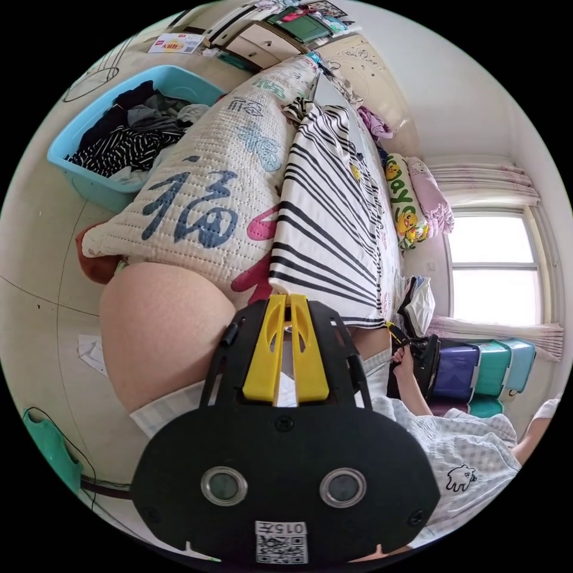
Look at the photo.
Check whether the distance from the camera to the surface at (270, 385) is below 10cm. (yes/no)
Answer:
yes
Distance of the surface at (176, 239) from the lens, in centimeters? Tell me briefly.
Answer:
The surface at (176, 239) sits about 13cm away.
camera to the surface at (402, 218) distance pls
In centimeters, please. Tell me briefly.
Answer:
124cm from the camera.
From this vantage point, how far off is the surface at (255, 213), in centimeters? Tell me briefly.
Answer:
Its depth is about 18cm.
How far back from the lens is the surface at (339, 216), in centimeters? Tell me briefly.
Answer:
Roughly 33cm from the viewpoint.
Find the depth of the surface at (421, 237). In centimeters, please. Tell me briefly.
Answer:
Maybe 137cm.
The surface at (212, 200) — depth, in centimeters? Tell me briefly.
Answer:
I'd say 14cm.
